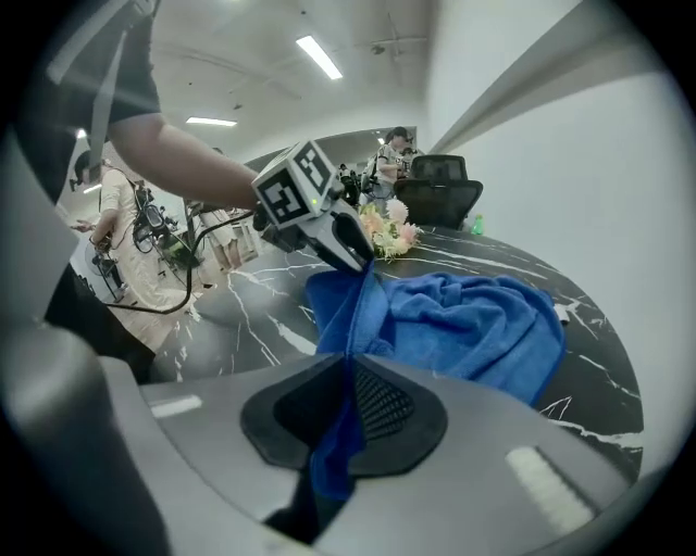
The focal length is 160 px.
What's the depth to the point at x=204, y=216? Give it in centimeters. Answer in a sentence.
Along the camera's viewing axis, the point at x=204, y=216 is 138.3 cm out.

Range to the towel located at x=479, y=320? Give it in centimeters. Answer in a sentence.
Seen from the camera, the towel located at x=479, y=320 lies at a depth of 14.4 cm.

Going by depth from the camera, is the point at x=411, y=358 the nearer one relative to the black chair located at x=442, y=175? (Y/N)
Y

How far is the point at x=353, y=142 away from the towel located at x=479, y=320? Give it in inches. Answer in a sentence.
The real-world distance between the point at x=353, y=142 and the towel located at x=479, y=320 is approximately 186.3 in.

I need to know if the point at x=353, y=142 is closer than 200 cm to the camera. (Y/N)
N

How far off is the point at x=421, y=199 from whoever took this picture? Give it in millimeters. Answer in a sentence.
The depth of the point at x=421, y=199 is 878 mm.

